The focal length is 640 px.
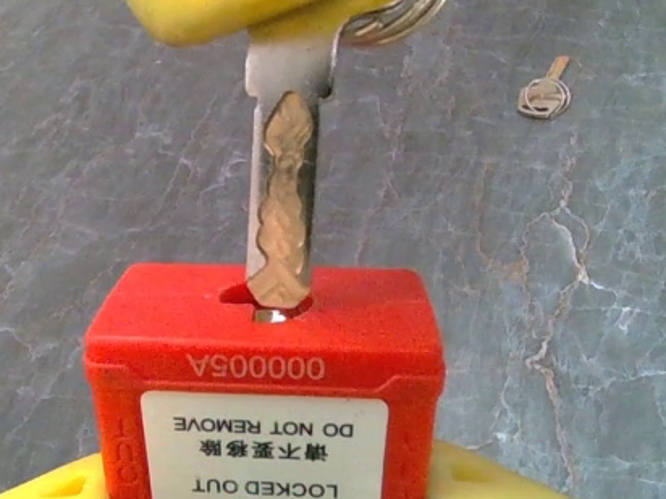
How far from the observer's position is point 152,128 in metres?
0.390

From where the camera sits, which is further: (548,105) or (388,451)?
(548,105)

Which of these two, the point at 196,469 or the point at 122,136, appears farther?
the point at 122,136

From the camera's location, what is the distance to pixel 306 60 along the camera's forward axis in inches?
2.59

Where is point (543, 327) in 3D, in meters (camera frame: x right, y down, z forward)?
(0.087, 0.032, 0.274)

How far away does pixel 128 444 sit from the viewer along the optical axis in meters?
0.071

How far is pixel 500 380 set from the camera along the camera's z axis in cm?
26.1

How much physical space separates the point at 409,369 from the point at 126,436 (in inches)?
1.30

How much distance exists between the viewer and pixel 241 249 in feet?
1.052

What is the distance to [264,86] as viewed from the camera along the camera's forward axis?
0.067 metres

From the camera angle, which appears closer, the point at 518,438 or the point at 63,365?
the point at 518,438

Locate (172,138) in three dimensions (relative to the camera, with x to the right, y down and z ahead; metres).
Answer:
(-0.099, -0.068, 0.382)

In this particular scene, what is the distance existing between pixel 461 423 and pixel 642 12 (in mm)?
280

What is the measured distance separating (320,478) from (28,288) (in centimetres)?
29.9

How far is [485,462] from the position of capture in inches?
3.42

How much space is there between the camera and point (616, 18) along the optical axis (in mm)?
389

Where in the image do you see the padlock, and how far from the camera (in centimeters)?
(265, 459), 7.1 centimeters
